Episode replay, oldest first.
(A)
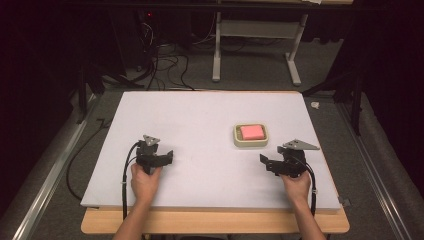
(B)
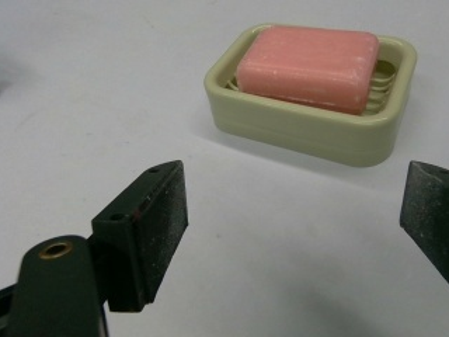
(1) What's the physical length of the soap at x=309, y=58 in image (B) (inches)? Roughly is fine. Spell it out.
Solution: Three inches
